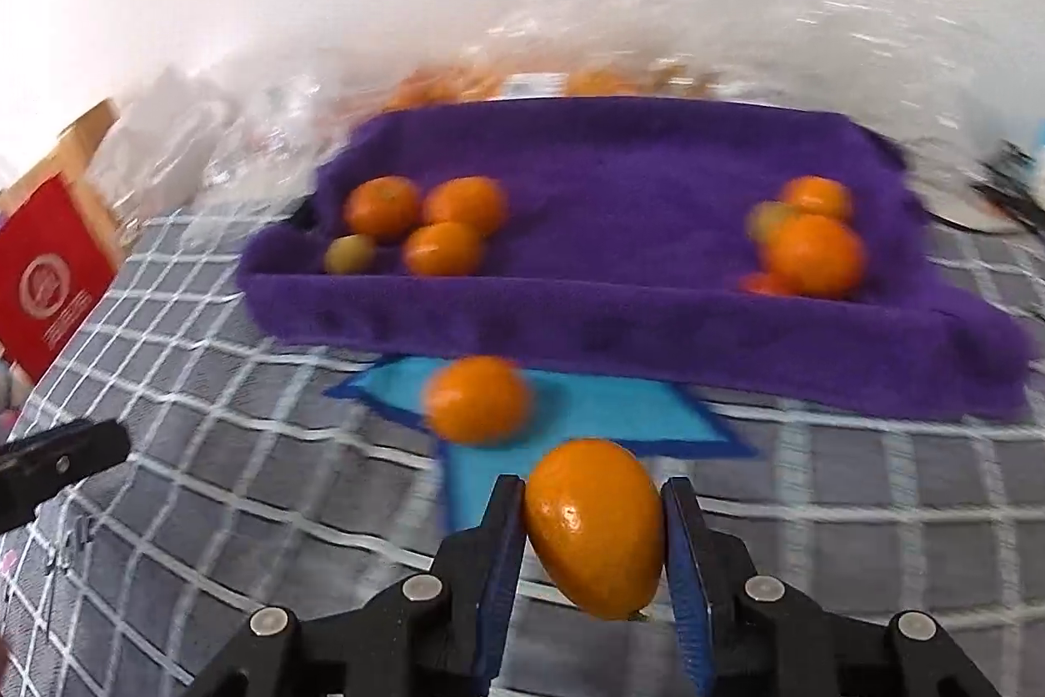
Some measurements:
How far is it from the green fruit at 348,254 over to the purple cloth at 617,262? ~13.5 cm.
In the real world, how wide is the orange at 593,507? ~2.8 cm.
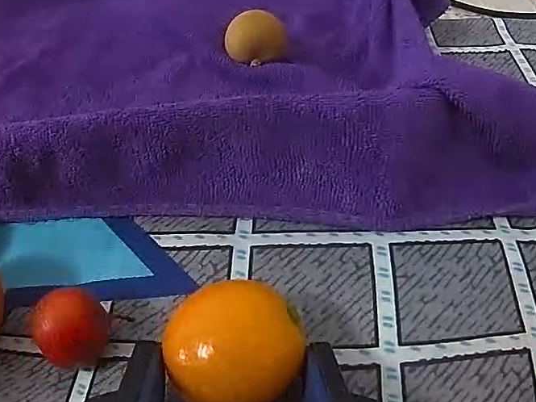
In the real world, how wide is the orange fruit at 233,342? ~3.2 cm.
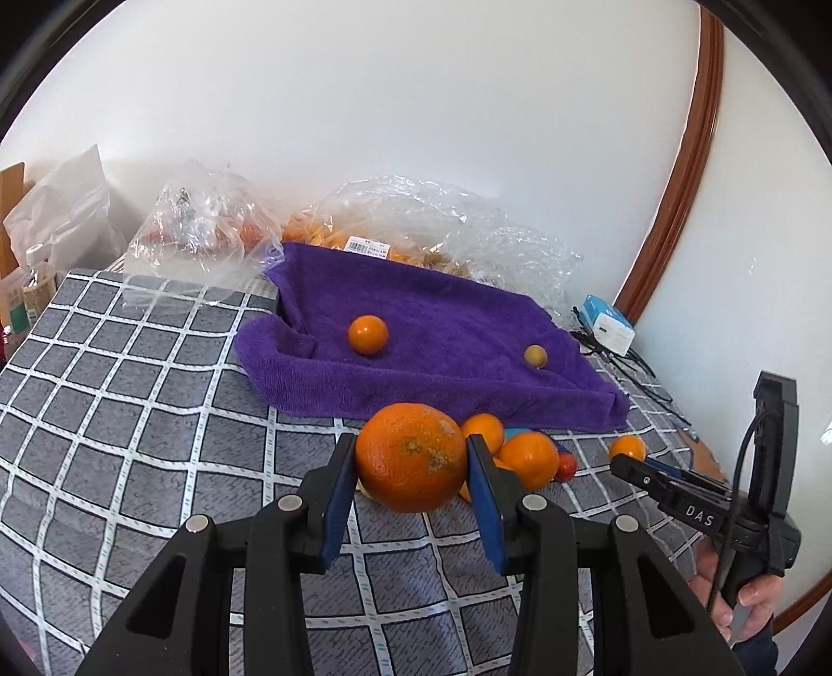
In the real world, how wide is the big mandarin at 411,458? ~3.8 cm.
